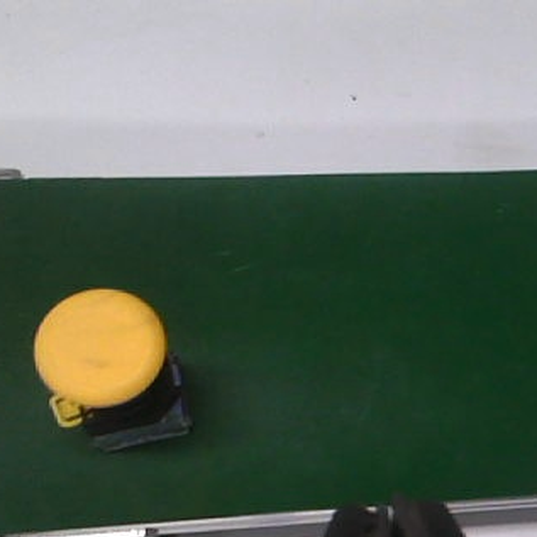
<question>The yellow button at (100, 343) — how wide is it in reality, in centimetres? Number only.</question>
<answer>4.1</answer>
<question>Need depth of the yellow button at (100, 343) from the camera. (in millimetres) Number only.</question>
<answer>267</answer>
